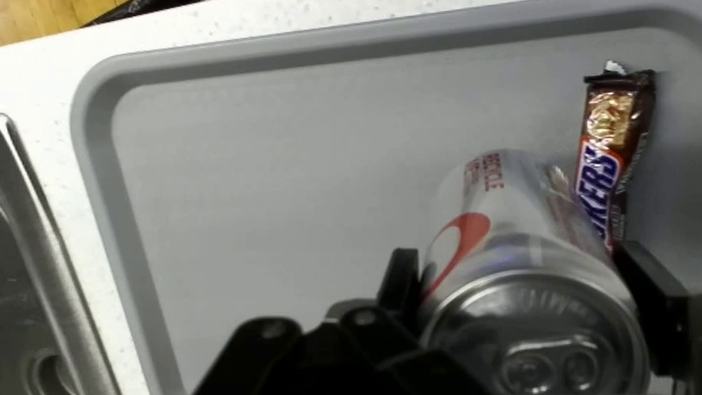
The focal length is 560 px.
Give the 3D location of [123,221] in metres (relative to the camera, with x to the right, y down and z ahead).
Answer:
(-0.159, 0.017, 0.419)

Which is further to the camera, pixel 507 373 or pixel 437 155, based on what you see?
pixel 437 155

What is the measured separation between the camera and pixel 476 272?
13.0 centimetres

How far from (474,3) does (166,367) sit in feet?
1.140

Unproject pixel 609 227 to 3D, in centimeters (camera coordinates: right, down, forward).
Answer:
(14.0, 1.6, 29.3)

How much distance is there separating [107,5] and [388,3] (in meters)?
1.270

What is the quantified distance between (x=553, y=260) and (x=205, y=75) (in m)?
0.293

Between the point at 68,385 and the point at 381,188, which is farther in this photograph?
the point at 68,385

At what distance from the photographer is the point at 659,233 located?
30.8 cm

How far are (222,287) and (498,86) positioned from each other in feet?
0.790

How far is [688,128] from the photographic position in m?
0.288

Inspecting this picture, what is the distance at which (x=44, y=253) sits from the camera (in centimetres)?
46.7

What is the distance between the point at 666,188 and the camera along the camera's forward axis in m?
0.300

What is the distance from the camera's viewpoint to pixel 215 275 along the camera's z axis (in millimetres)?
417

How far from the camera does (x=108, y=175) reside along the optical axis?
0.409 metres

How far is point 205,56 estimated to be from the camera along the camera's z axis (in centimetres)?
35.0

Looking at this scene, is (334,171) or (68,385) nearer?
(334,171)

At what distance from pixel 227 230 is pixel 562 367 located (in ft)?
1.005

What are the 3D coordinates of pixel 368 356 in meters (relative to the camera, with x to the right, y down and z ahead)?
(0.003, 0.029, 0.103)

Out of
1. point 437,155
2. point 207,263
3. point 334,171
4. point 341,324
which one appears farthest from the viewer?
point 207,263

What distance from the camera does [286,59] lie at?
344 mm

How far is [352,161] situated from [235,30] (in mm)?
107

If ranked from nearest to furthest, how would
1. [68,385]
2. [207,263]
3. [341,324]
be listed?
[341,324]
[207,263]
[68,385]
